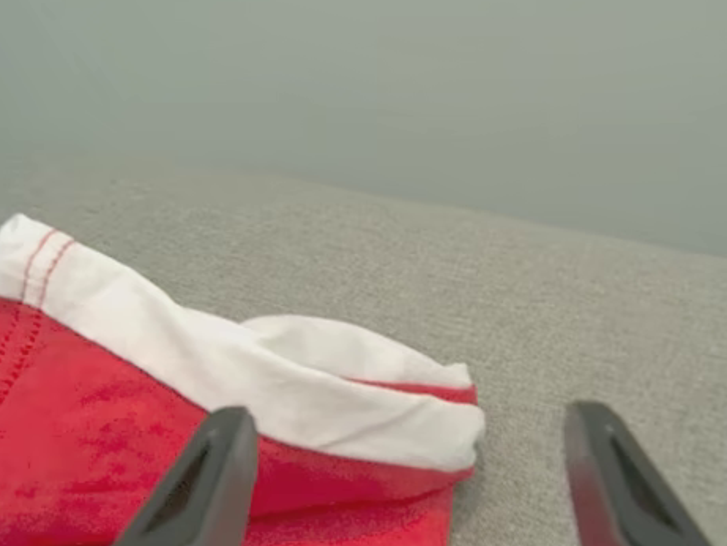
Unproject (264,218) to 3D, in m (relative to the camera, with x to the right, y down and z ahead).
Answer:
(-0.050, -0.027, 0.402)

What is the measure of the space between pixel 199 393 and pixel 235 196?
26.7cm

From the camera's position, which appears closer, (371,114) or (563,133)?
(563,133)

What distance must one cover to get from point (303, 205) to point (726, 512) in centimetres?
26.5

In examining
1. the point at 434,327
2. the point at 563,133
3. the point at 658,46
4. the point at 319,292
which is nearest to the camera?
the point at 434,327

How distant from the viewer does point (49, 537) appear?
0.17 metres

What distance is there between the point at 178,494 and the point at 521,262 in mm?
283

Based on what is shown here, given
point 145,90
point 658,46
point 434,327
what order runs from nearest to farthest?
1. point 434,327
2. point 658,46
3. point 145,90

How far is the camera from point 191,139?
2.848 ft

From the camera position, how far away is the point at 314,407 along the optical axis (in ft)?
0.60

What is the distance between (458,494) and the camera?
22.7cm

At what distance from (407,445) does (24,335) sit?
0.319 ft

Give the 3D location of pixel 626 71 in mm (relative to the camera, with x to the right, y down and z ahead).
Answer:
(200, -151, 610)

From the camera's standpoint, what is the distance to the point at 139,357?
0.603 ft

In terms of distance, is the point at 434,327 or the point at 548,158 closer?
the point at 434,327

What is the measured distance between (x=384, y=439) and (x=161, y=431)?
5.3 centimetres

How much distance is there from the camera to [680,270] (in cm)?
35.3

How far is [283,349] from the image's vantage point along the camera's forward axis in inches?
7.80

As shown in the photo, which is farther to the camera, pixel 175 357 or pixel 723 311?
pixel 723 311

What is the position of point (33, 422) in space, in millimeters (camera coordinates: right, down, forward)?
(-77, 35, 180)

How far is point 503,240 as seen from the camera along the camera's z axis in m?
0.38

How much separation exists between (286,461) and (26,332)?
71 millimetres

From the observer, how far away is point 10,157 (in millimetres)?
509
